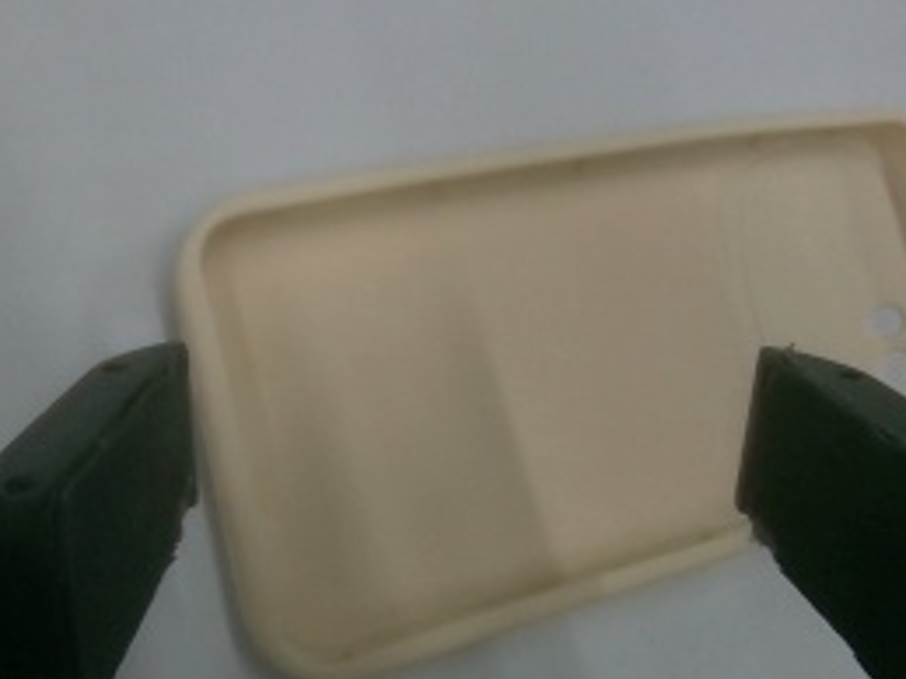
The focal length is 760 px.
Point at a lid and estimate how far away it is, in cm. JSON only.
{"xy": [477, 327], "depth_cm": 14.9}
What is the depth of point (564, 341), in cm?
15.3
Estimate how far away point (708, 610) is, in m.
0.151
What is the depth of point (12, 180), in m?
0.132
